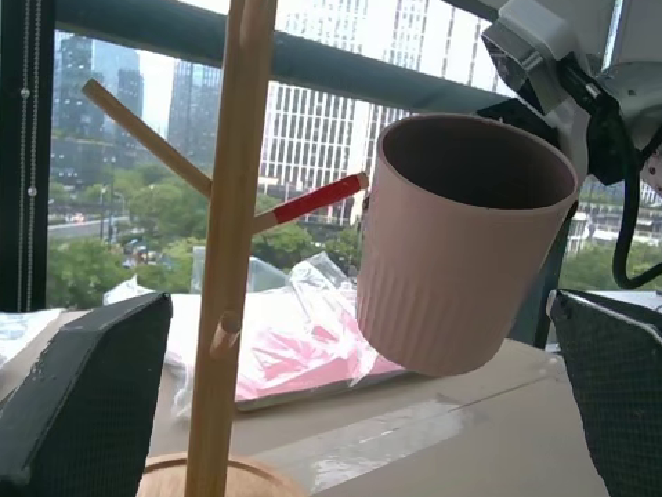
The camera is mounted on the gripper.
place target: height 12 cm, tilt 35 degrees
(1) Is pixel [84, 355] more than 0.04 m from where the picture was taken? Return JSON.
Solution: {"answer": true}
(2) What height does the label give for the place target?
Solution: The label gives a height of 12 cm.
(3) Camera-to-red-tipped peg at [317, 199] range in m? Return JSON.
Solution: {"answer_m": 0.229}
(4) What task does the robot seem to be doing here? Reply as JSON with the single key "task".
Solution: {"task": "hanging a cup on a wooden rack or taking it off"}
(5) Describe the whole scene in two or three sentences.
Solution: A wooden stand with angled pegs is on a table, and a ribbed cup is held beside it by what looks like a robot arm. Behind them is some clear plastic packaging with something pink in it. Large windows look out on trees and tall city buildings.
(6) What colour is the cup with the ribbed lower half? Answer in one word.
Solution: Pink
